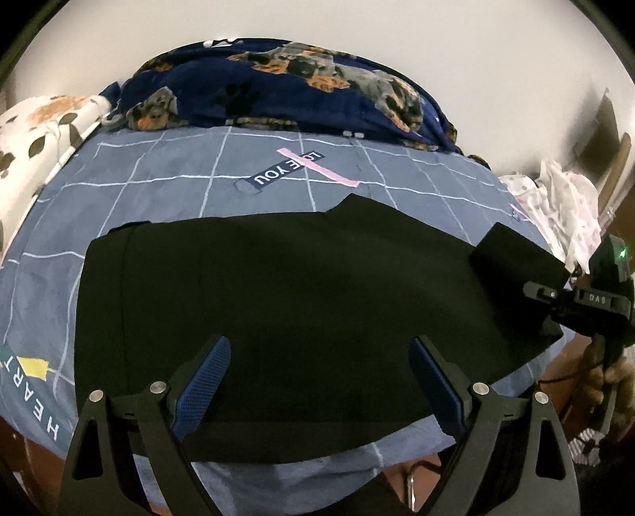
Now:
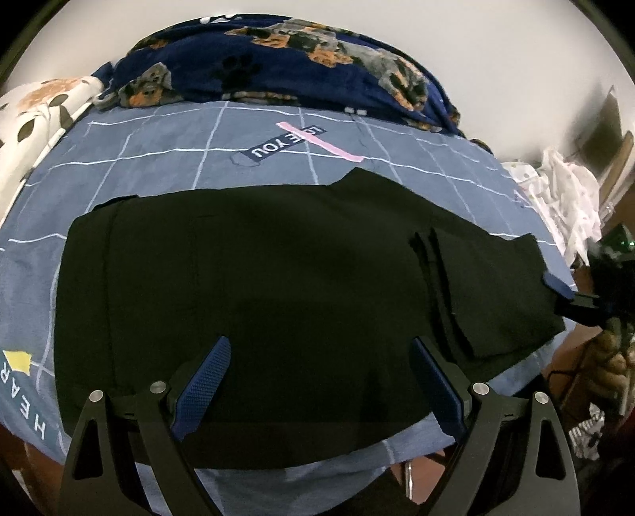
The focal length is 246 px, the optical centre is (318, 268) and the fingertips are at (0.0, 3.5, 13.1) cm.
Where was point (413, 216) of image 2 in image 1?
[406, 238]
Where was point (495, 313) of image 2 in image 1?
[487, 327]
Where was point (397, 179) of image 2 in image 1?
[391, 202]
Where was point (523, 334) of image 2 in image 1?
[518, 343]
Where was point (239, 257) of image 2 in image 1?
[243, 280]
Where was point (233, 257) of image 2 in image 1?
[237, 281]
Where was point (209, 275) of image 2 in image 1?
[216, 296]
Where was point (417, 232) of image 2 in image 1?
[408, 254]
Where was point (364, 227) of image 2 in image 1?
[357, 252]
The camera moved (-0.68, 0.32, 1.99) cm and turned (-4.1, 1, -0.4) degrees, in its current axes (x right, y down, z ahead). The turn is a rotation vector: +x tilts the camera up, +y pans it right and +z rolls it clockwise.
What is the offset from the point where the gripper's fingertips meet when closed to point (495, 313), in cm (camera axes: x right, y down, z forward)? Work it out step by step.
In image 1: (487, 327)
Lens distortion: too large to triangulate
Estimated depth ≈ 20.2 cm
Right of the camera ≈ 18.3 cm
Down from the camera ≈ 4.6 cm
Offset = (right, down, depth) - fingertips = (18.3, 4.6, 20.2) - (0.0, 3.5, 13.1) = (18.3, 1.1, 7.1) cm
If I closed now, would that point be between the fingertips? no
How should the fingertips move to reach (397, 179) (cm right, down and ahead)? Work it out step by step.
In image 1: (391, 202)
Lens distortion: small
Without the rotation = (391, 202) rotated by (4.1, -1, 0.4) degrees = (388, 184)
Disparity in x = 388 - 397 = -9 px, too small to triangulate
Estimated depth ≈ 30.3 cm
Right of the camera ≈ 10.6 cm
Down from the camera ≈ -12.0 cm
Offset = (right, down, depth) - fingertips = (10.6, -12.0, 30.3) - (0.0, 3.5, 13.1) = (10.6, -15.5, 17.2) cm
If I closed now, would that point be between the fingertips? no
